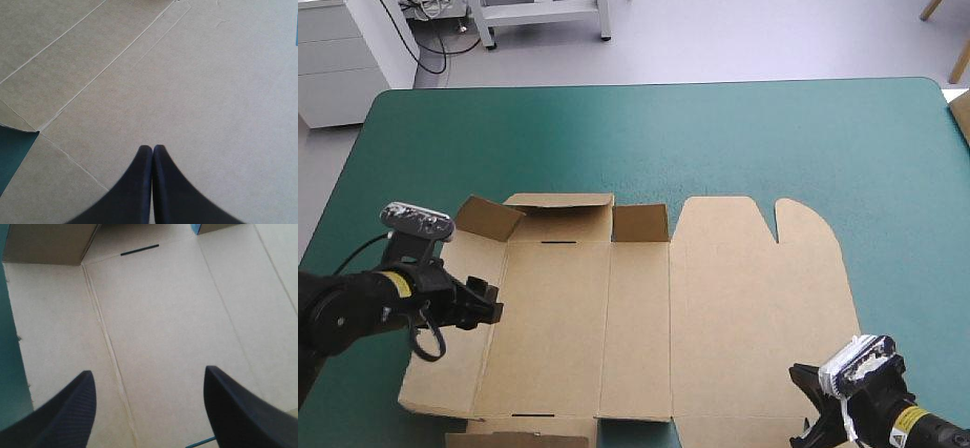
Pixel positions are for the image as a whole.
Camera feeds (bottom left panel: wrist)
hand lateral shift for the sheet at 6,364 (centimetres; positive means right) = -18.3
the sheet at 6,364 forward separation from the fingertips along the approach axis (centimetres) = 16.6
